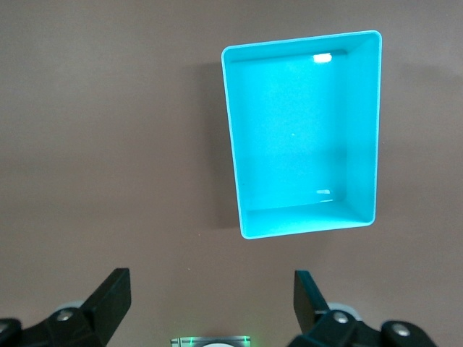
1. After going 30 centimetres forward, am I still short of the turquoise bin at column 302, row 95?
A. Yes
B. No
A
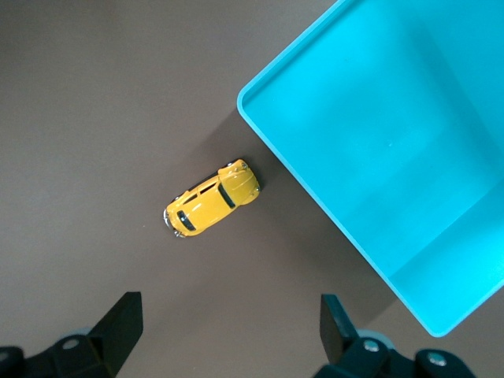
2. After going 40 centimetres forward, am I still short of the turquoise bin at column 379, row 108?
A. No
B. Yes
A
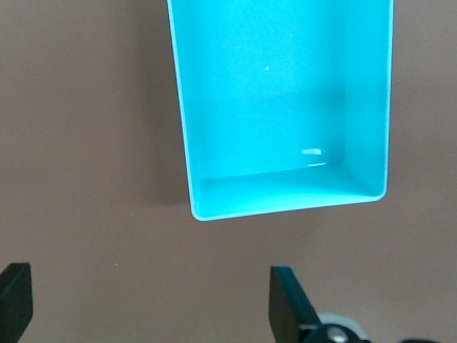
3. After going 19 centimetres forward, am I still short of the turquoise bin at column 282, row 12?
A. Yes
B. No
A
